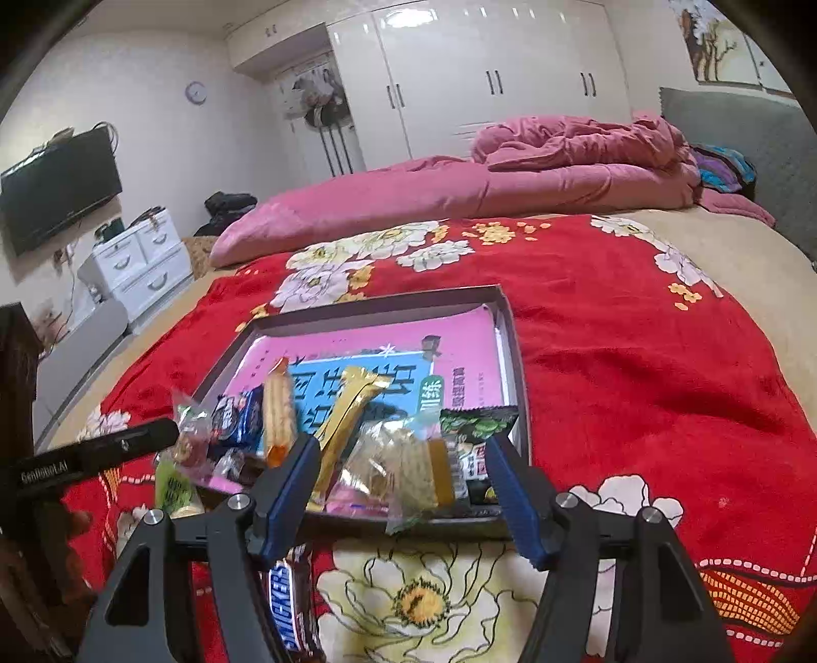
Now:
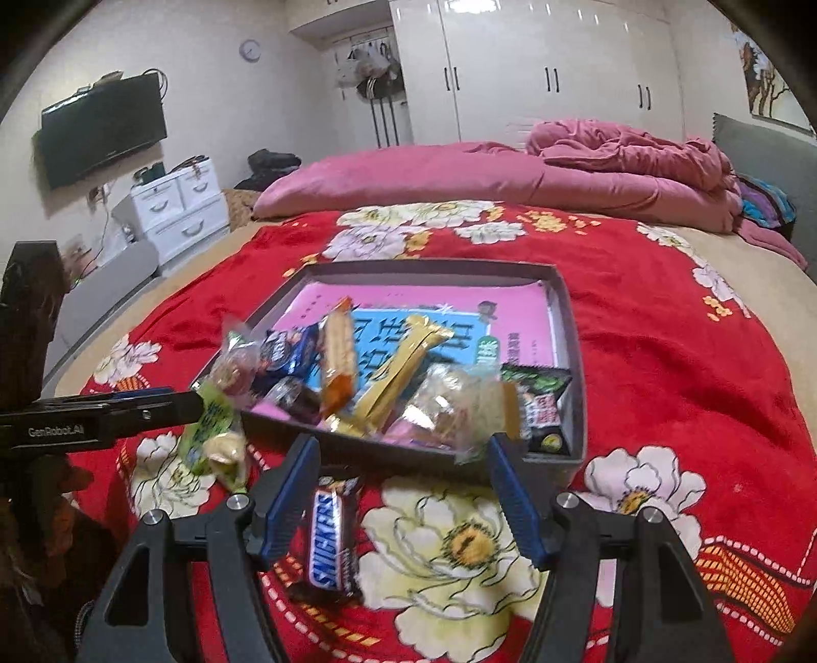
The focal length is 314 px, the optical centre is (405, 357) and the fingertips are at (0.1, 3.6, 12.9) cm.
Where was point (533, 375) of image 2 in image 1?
[473, 420]
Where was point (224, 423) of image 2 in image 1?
[185, 496]
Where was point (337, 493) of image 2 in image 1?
[287, 562]
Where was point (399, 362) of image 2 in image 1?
[334, 423]
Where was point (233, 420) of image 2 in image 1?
[192, 493]
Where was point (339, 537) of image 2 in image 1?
[293, 603]
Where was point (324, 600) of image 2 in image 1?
[291, 652]
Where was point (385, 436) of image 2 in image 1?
[328, 500]
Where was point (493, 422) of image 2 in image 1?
[421, 486]
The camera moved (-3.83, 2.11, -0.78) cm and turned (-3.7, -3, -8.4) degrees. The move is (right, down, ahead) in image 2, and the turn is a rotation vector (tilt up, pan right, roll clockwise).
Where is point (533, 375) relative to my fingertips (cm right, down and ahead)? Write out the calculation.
Same point in image 1: (473, 420)
Lens distortion: too large to triangulate
Estimated depth ≈ 19.6 cm
Right of the camera ≈ 8.5 cm
Down from the camera ≈ 1.2 cm
From the fingertips = (right, down, depth) − fingertips = (8.5, 1.2, 19.6) − (0.1, 3.6, 12.9) = (8.4, -2.4, 6.7) cm
Between the fingers? no
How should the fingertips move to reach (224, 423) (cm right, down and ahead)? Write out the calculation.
Same point in image 1: (185, 496)
Lens distortion: too large to triangulate
Estimated depth ≈ 20.3 cm
Right of the camera ≈ -13.4 cm
Down from the camera ≈ 4.9 cm
From the fingertips = (right, down, depth) − fingertips = (-13.4, 4.9, 20.3) − (0.1, 3.6, 12.9) = (-13.5, 1.3, 7.4) cm
Between the fingers? no
